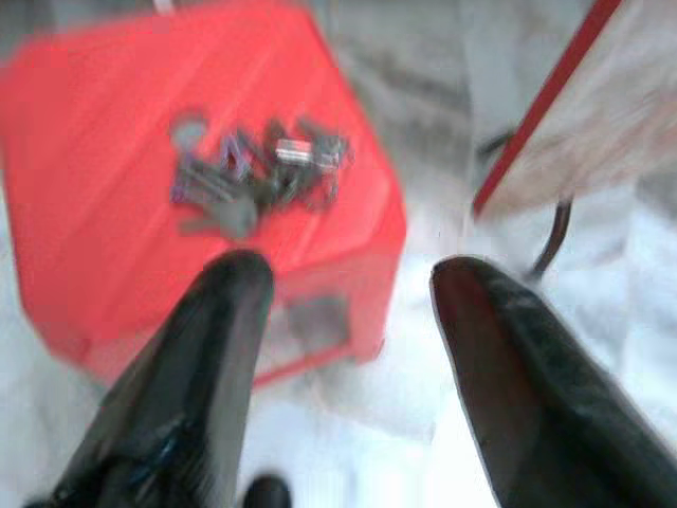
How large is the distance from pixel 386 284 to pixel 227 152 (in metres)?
0.177

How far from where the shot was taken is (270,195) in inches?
11.57

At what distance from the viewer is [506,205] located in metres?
0.501

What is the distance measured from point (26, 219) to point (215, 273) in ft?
0.927

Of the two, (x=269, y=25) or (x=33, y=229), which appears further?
(x=269, y=25)

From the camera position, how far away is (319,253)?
0.291m

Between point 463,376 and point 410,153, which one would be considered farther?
point 410,153

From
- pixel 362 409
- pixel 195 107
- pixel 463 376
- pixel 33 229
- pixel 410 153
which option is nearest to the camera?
pixel 463 376

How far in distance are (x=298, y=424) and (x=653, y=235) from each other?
2.451 feet

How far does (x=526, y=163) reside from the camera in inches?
16.38

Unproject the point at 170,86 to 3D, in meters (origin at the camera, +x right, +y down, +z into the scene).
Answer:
(-0.132, -0.127, 0.336)

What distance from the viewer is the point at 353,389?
672 mm

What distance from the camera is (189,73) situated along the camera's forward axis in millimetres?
342

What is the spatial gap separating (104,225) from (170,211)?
1.77 inches

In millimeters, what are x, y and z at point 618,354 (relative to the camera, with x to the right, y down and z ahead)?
(475, 179, 723)

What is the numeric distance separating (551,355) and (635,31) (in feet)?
1.052

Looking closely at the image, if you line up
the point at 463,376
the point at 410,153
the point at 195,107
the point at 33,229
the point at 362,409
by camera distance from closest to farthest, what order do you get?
the point at 463,376 → the point at 33,229 → the point at 195,107 → the point at 362,409 → the point at 410,153

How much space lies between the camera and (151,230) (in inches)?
11.40

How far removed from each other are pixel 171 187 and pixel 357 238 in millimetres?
134

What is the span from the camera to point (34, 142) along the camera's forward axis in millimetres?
313

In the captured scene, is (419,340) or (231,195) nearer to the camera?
(231,195)

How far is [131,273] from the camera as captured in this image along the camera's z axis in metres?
0.279

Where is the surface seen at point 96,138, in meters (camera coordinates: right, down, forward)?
(-0.179, -0.081, 0.316)
